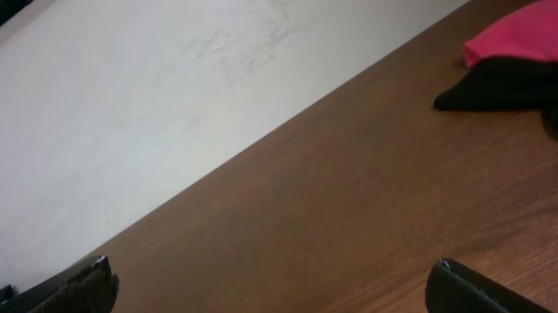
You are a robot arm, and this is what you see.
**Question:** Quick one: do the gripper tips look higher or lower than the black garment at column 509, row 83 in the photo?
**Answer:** Lower.

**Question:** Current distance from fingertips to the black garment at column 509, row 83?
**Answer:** Around 365 mm.

